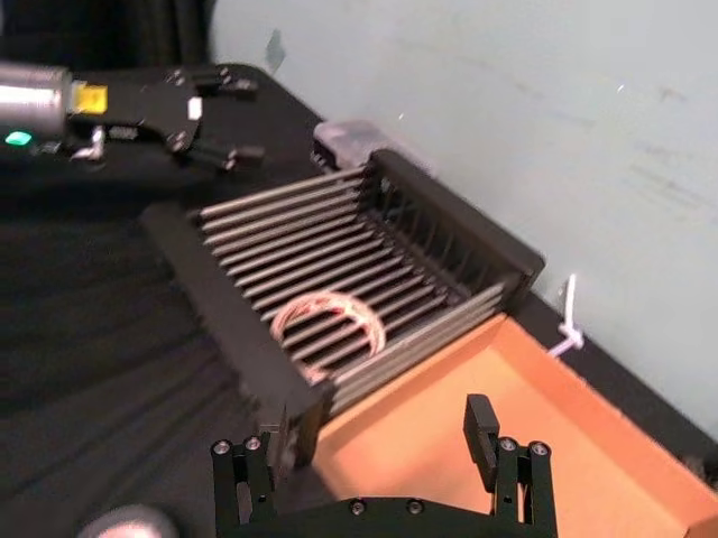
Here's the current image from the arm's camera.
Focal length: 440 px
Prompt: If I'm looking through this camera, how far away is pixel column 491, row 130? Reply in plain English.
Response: Close to 47.7 centimeters.

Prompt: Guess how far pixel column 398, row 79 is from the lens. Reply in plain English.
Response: Roughly 57.2 centimeters from the viewpoint.

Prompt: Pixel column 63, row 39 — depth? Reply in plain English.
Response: Approximately 85.4 centimeters.

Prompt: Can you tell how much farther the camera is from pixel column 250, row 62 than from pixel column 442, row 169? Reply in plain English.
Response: Looks like 35.5 centimeters.

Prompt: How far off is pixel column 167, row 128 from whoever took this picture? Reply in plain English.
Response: Around 36.0 centimeters.

